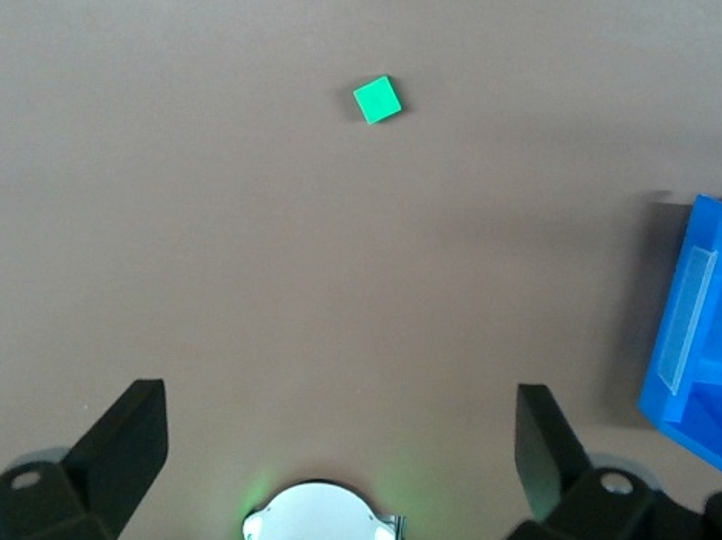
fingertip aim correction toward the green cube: 0.009 meters to the right; 0.117 meters up.
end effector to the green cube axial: 0.408 meters.
